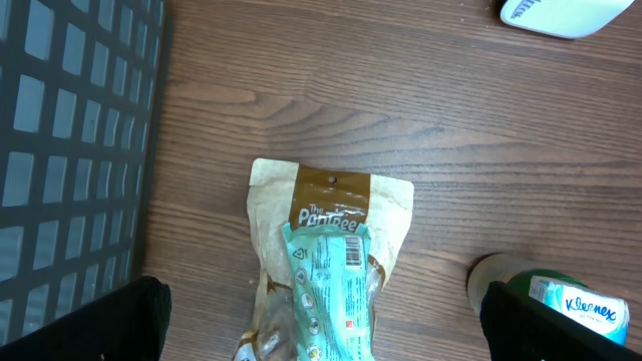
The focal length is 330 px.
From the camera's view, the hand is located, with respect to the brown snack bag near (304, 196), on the right.
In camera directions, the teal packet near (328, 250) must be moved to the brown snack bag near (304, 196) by 0.021 m left, 0.043 m up and 0.027 m forward.
